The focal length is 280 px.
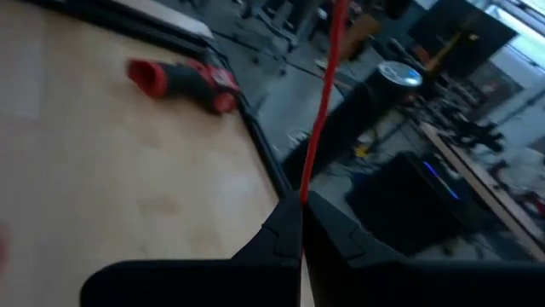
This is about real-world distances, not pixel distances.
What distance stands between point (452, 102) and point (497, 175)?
74.4 cm

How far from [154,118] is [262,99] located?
6.965 feet

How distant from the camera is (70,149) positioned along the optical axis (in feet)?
0.957

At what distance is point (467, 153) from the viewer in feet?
7.510

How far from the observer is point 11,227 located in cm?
22.2

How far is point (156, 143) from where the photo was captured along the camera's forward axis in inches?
14.45

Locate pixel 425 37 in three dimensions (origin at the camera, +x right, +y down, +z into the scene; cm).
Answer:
(125.9, -97.7, 229.3)

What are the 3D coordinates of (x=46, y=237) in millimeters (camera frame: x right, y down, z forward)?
(-194, 70, 231)

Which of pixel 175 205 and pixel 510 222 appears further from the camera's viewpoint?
pixel 510 222

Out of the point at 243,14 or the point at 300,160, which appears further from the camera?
the point at 243,14

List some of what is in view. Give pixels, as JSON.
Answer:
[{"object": "strand", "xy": [328, 85]}]

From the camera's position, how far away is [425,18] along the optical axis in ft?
7.654

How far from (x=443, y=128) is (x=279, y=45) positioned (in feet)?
7.287

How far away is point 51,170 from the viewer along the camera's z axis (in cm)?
26.7

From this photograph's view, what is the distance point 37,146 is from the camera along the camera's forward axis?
27.3cm

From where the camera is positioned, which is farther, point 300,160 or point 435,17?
point 435,17

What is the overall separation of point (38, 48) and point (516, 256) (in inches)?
104.60

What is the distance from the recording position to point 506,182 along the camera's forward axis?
2.390m
